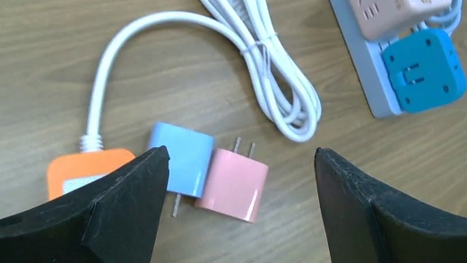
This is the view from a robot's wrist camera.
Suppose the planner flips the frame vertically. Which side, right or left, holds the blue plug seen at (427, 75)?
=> Right.
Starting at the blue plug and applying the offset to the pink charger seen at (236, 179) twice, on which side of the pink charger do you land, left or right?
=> Left.
